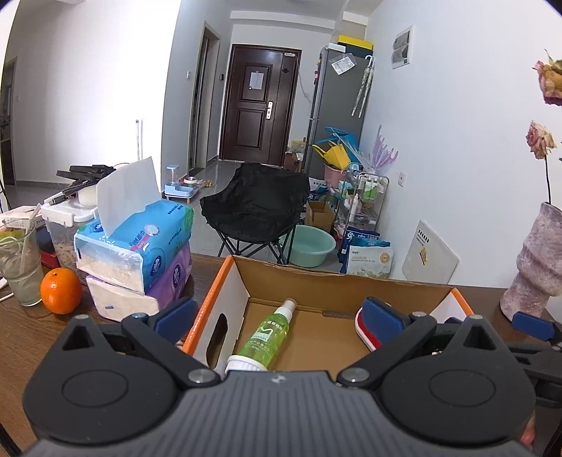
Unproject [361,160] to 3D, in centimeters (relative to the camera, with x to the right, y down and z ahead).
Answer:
(66.4, -60.2, 201.7)

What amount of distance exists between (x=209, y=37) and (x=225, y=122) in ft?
5.203

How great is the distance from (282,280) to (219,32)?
13.257 ft

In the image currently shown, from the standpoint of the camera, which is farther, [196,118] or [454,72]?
[196,118]

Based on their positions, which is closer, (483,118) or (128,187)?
(128,187)

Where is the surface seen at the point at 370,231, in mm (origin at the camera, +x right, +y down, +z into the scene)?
(666, -26, 1866)

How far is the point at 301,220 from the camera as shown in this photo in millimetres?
2369

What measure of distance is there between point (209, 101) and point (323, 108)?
1795mm

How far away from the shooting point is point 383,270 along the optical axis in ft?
5.073

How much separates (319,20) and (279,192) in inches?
140.48

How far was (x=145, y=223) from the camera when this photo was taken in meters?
0.258

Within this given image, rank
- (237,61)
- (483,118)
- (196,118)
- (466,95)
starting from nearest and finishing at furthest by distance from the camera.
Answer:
1. (483,118)
2. (466,95)
3. (196,118)
4. (237,61)

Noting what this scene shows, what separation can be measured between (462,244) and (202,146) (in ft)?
11.385

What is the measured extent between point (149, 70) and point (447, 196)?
2.562 metres

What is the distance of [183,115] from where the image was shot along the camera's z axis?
260.6 centimetres

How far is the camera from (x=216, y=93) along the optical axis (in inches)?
139.82

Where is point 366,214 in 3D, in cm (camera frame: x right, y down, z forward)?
(63.5, -14.7, 185.4)

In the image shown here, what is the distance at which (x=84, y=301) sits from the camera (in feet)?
0.922

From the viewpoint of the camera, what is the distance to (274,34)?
11.137ft

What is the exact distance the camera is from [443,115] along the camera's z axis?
3.608ft

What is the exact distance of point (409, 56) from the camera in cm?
140.3

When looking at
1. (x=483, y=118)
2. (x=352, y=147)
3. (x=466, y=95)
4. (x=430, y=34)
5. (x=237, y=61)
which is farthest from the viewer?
(x=237, y=61)

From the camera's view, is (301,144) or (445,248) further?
(301,144)
